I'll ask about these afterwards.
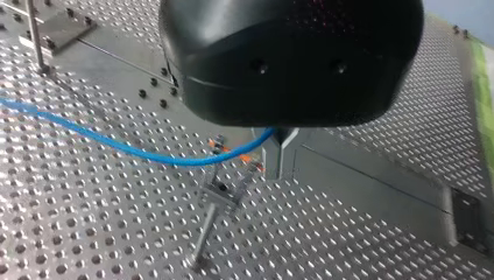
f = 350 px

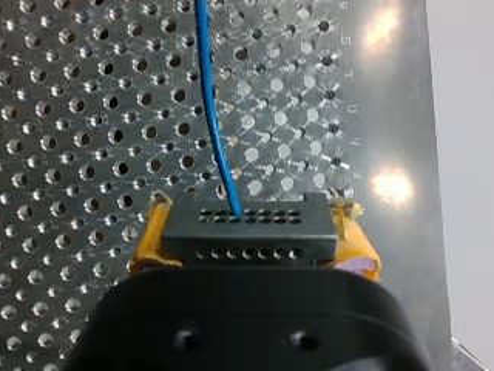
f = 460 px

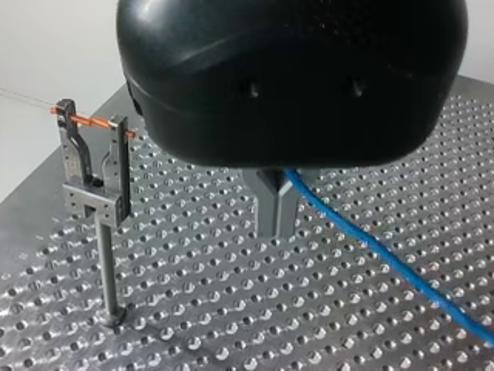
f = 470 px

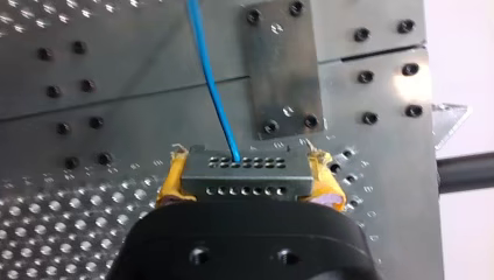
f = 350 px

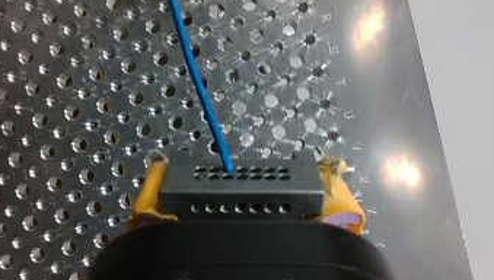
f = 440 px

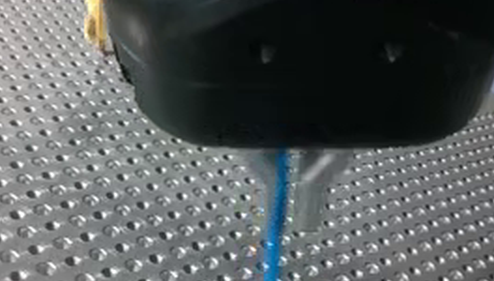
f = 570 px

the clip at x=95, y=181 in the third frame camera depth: 239 mm
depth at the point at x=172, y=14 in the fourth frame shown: 273 mm
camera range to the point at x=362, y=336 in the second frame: 73 mm
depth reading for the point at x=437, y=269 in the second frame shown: 302 mm
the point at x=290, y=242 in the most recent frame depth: 359 mm
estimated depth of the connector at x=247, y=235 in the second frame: 109 mm
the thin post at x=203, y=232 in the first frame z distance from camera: 308 mm
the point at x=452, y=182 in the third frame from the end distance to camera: 299 mm
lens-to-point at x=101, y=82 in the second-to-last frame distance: 274 mm
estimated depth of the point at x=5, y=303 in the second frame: 292 mm
